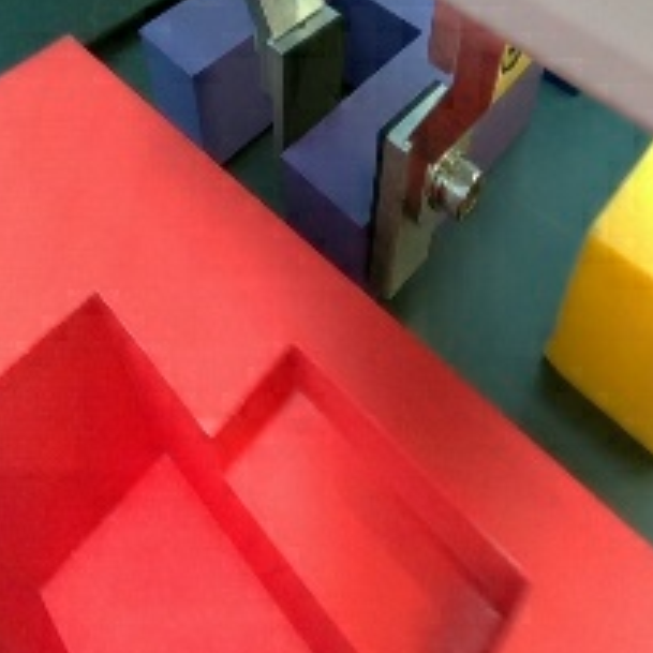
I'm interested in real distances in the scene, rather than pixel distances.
the spot at pixel (x=20, y=445) to the spot at pixel (x=410, y=513) dist - 0.07 metres
measured depth of the spot at pixel (x=20, y=445) - 0.09 metres
depth reading for the spot at pixel (x=410, y=513) - 0.08 metres
far object the spot at pixel (x=355, y=339) vs the spot at pixel (x=583, y=448) - the spot at pixel (x=583, y=448)
range to the spot at pixel (x=455, y=316) - 0.15 metres
the spot at pixel (x=156, y=201) z-depth - 0.10 metres
estimated 3D distance, the spot at pixel (x=583, y=448) to the spot at pixel (x=455, y=316) - 0.04 metres
the spot at pixel (x=20, y=175) camera distance - 0.10 metres
